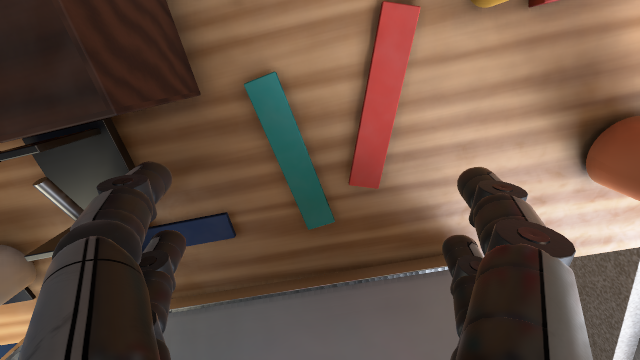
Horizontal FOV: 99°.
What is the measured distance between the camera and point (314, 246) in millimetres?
509

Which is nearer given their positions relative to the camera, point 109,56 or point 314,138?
point 109,56

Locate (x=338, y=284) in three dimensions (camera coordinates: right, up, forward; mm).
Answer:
(34, -192, 504)

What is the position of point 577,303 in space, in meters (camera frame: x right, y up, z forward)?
(0.051, -0.024, 0.054)

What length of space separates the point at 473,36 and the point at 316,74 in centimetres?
21.8

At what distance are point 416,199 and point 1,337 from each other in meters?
0.954

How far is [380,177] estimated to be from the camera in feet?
1.454

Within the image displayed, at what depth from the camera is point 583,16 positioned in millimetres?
361

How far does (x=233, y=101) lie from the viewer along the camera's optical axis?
411 mm

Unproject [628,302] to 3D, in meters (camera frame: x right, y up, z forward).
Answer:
(0.904, -0.359, 0.805)

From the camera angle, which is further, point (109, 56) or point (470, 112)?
point (470, 112)

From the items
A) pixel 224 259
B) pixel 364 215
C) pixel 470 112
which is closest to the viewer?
pixel 470 112

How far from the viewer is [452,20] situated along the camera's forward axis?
1.199ft

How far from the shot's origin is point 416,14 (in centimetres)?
35.5

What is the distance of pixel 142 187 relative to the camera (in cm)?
10.1

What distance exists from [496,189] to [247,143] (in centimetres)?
38.5

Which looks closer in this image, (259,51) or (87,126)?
(259,51)

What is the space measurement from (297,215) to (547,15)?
45.6 centimetres

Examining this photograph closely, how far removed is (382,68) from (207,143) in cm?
28.8

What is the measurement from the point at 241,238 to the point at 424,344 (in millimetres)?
336

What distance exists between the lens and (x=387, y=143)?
0.421 meters

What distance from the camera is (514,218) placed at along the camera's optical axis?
81mm

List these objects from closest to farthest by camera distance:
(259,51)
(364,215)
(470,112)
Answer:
(259,51) → (470,112) → (364,215)
